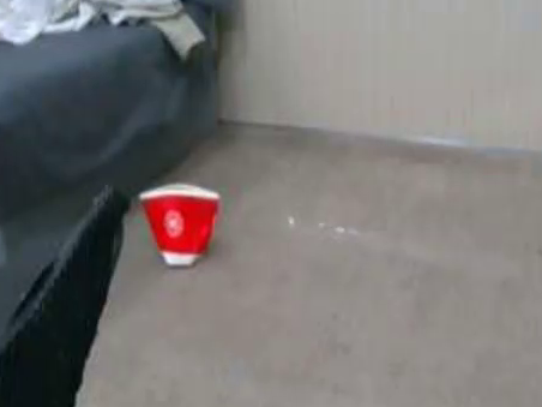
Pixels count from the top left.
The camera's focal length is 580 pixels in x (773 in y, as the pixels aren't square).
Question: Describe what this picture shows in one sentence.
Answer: A red and white cup-shaped container is on a greyish-brown floor beside something covered in dark fabric, with a pale wall behind and a black object at the lower left edge.

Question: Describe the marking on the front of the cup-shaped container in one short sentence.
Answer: It has a round, pale emblem on its front.

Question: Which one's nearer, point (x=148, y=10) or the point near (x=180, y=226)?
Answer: The point near (x=180, y=226).

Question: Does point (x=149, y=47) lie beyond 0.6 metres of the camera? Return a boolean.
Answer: True

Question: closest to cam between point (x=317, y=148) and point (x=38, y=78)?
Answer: Point (x=38, y=78).

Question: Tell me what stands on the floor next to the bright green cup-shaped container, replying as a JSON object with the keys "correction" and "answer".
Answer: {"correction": "The cup-shaped container is red and white, not bright green.", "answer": "Something covered in dark grey fabric is beside it."}

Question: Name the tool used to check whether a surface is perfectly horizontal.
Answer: A spirit level

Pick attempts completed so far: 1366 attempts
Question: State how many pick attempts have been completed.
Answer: 1366 attempts

